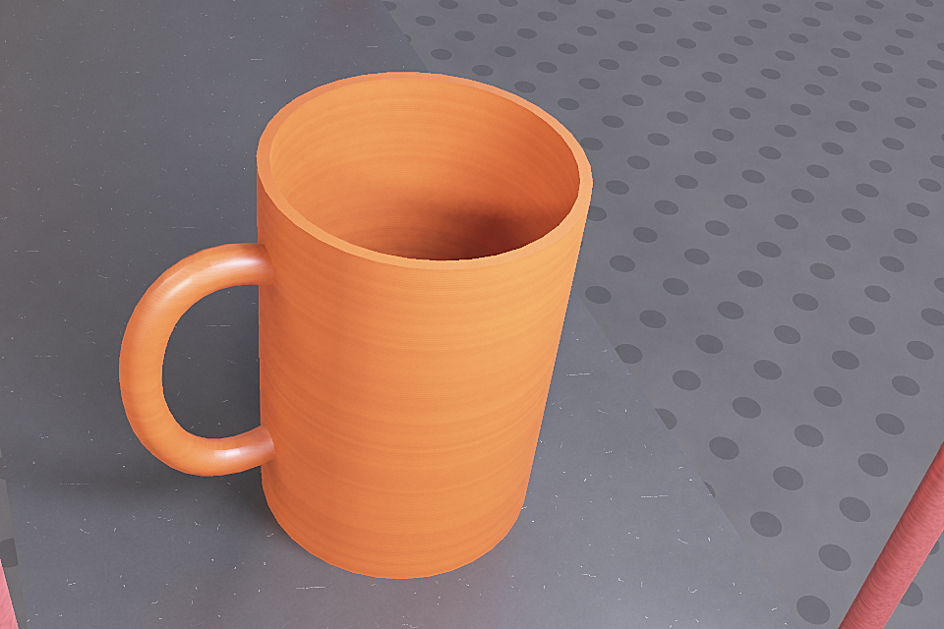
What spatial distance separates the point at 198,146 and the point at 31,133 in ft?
0.209

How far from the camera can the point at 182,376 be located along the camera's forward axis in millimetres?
375

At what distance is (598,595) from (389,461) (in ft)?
0.258

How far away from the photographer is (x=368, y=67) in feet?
1.717

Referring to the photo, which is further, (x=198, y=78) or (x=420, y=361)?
(x=198, y=78)

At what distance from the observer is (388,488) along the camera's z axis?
0.301 metres

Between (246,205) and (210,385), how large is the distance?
0.093m

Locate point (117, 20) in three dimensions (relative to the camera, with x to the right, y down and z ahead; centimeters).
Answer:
(-15.8, -13.1, 53.0)

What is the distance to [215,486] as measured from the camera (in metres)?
0.344

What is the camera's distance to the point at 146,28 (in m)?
0.527

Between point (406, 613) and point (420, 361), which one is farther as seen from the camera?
point (406, 613)

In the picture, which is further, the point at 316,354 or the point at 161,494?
the point at 161,494

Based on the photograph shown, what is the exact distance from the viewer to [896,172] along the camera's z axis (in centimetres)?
104.3

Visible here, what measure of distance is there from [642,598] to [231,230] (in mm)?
200

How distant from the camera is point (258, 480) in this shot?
1.140 ft

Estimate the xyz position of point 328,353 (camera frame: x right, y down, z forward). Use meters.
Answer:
(-0.033, 0.009, 0.276)

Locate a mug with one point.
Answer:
(386, 340)

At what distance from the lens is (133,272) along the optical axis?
408mm
